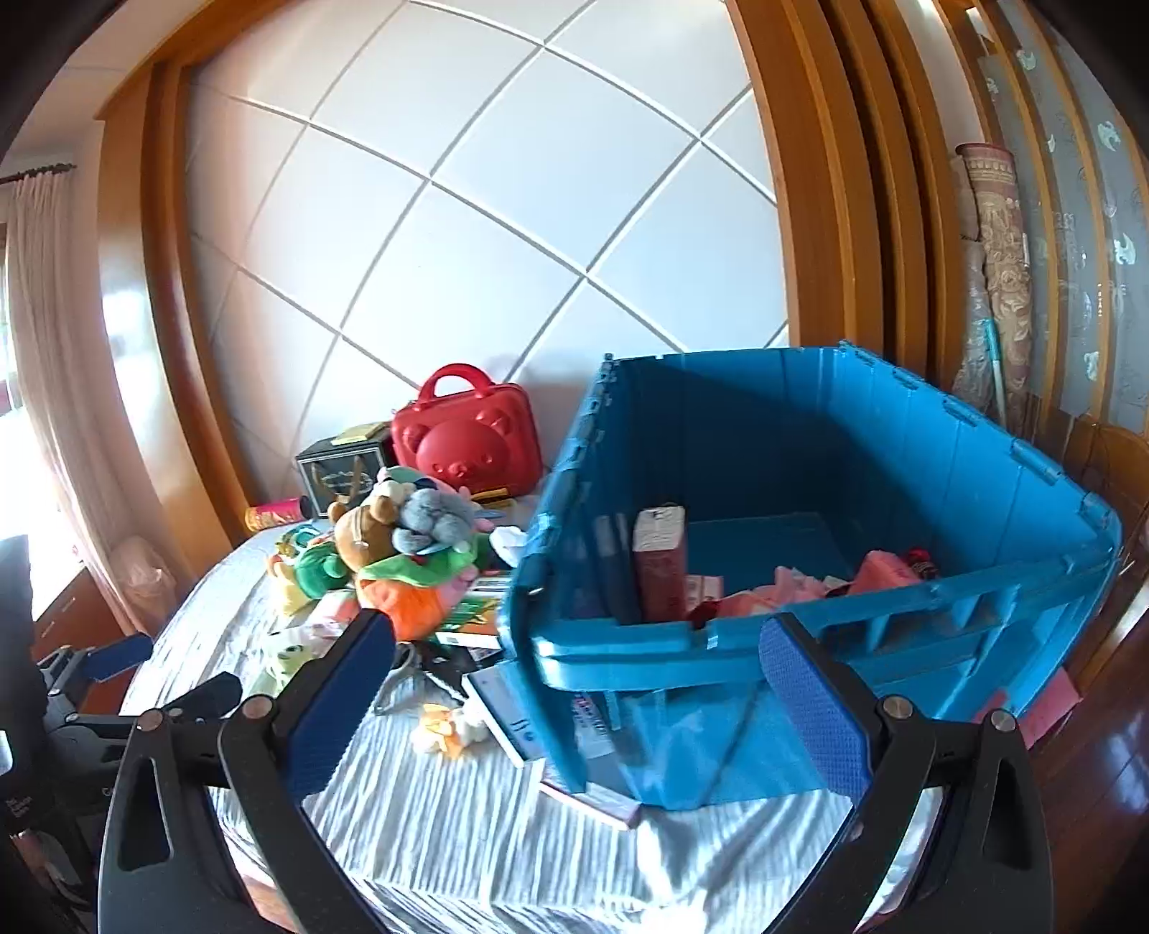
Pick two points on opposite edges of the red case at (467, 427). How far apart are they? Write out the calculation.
True size ≈ 29.8 cm
Opposite edges: (411, 403), (540, 460)
Apparent size = √((540 - 411)² + (460 - 403)²) = 141 px
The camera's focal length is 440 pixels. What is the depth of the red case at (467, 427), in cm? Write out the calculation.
Depth = focal length × true size / apparent size = 440 × 29.8 / 141 = 93.0 cm
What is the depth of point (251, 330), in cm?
90.4
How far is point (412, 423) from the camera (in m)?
0.853
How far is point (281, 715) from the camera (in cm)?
6.2
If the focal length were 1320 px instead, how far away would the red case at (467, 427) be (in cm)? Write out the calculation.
Depth = focal length × true size / apparent size = 1320 × 29.8 / 141 = 279.0 cm
